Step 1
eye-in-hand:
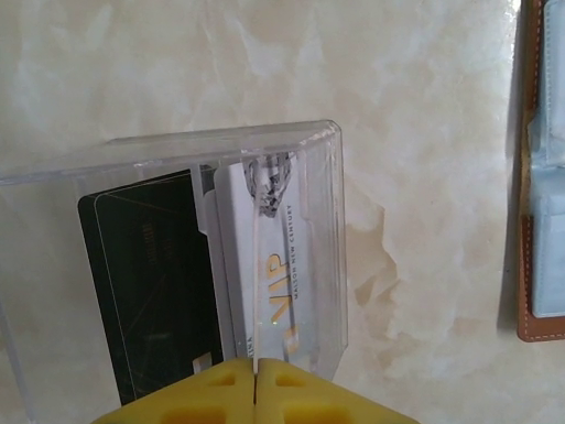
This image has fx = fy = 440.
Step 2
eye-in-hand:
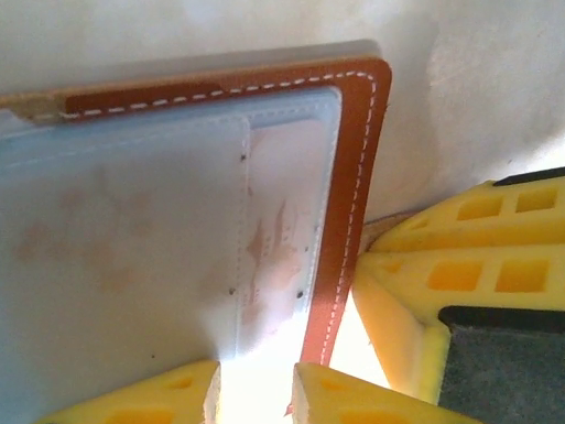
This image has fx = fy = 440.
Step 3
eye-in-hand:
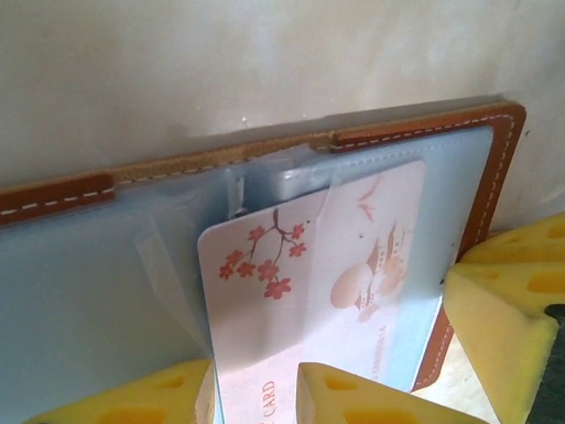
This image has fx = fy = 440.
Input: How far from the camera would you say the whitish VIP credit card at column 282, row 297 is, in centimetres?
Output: 9.4 cm
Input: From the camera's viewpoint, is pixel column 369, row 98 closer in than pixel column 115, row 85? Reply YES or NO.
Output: NO
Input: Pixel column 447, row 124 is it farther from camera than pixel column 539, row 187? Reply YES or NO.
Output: NO
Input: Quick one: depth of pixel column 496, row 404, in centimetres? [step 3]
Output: 10.7 cm
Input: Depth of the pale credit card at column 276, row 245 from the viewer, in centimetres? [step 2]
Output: 8.4 cm
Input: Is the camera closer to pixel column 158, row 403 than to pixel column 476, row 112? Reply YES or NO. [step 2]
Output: YES
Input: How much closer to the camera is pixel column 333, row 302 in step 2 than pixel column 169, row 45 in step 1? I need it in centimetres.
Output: 5.7 cm
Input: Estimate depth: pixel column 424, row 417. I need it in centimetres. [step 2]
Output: 6.7 cm
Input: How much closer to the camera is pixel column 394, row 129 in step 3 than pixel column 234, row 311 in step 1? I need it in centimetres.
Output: 2.1 cm
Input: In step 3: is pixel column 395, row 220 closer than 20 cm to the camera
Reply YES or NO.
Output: YES
